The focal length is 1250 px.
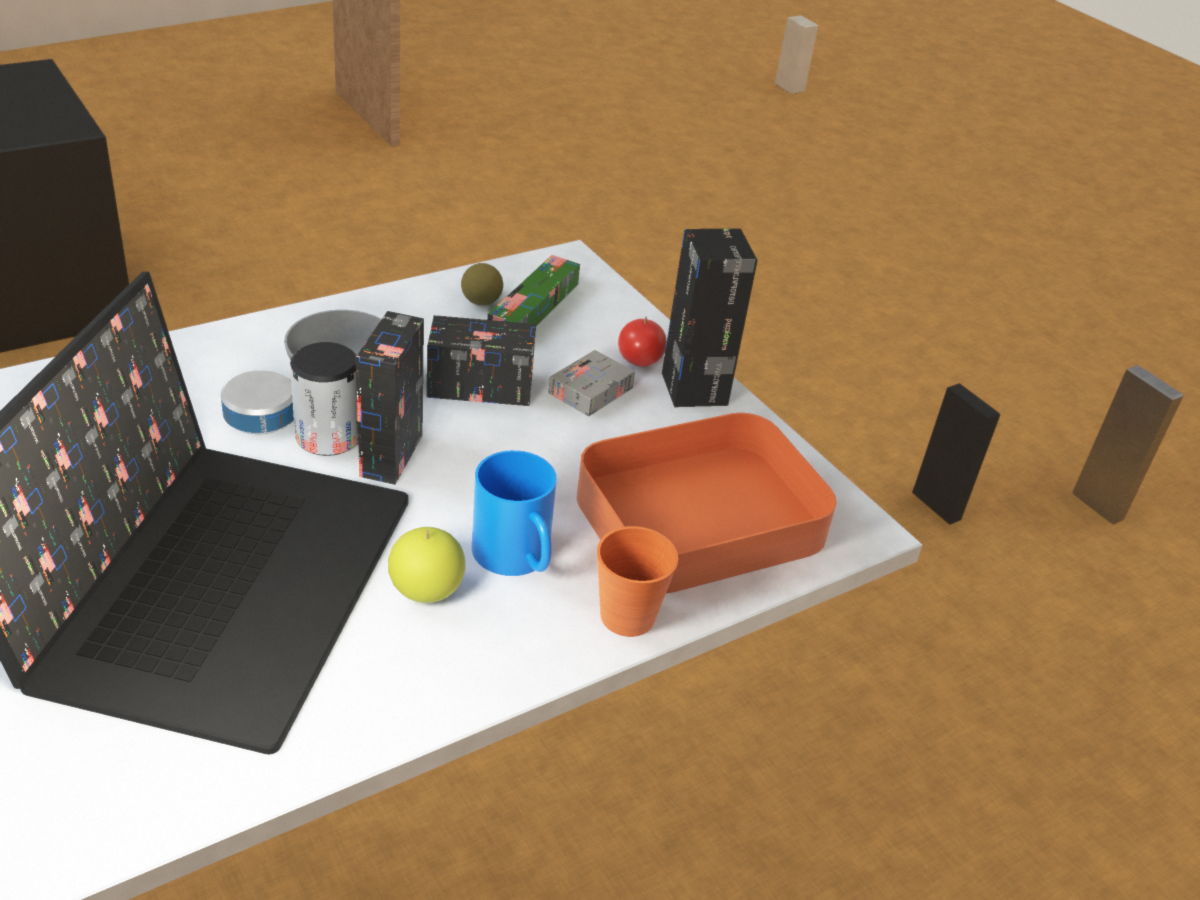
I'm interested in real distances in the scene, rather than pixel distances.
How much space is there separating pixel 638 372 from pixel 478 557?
1.343 feet

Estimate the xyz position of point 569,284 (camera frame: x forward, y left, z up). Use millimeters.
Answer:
(1718, 42, 227)

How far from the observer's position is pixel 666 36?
503.4 cm

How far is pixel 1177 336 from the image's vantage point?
3.574 m

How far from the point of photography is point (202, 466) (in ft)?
4.451

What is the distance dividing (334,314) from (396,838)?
3.126ft

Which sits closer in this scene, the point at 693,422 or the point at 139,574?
the point at 139,574

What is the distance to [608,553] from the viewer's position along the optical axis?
1235 millimetres

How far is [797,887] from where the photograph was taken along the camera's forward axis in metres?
2.057

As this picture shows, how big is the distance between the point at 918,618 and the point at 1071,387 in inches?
42.32

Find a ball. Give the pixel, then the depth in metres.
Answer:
(482, 284), 1.645 metres

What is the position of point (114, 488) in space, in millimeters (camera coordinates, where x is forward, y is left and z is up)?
(1219, 474, -38)

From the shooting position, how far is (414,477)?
1395mm

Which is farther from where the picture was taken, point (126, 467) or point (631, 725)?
point (631, 725)

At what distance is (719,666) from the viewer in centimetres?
241.9

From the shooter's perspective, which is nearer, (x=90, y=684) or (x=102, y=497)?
(x=90, y=684)

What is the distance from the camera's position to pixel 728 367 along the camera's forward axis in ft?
4.993

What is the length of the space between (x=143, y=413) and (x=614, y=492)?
505mm
